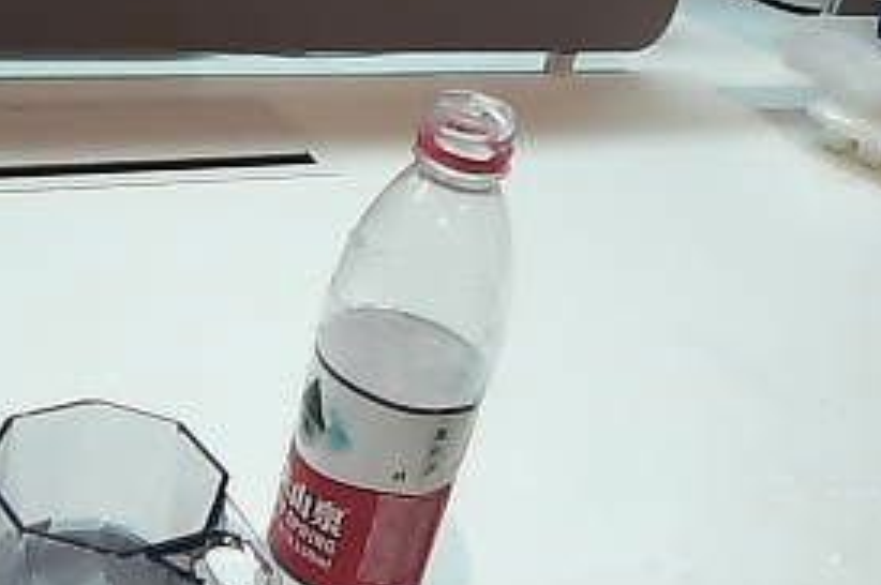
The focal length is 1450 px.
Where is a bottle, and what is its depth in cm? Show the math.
Position in the image: (419, 287)
Edges: (314, 355), (482, 400)
Size in the image = sqrt((482 - 314)^2 + (400 - 355)^2) = 174 px
Actual size ≈ 6.1 cm
Distance from the camera = focal length * actual size / size in the image = 1450 * 6.1 / 174 = 50.8 cm
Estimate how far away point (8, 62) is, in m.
1.008
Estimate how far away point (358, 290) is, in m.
0.499
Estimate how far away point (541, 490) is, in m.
0.702
